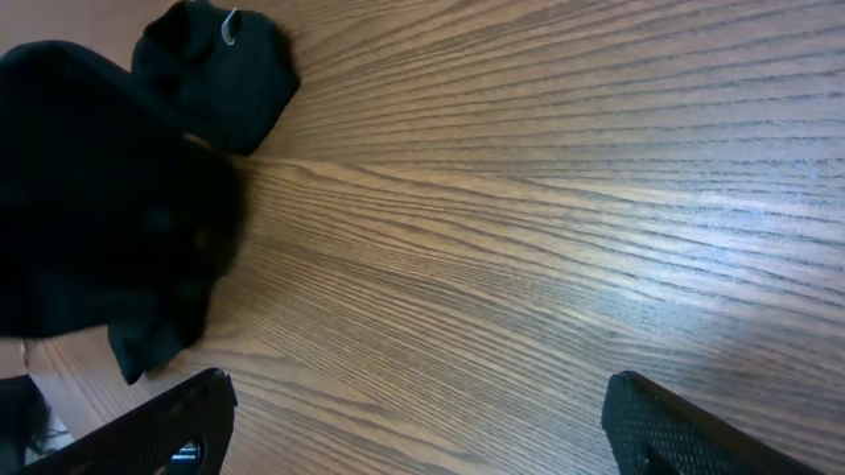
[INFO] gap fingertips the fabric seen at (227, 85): 427 millimeters
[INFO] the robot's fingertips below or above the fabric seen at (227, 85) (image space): below
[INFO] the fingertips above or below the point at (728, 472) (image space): above
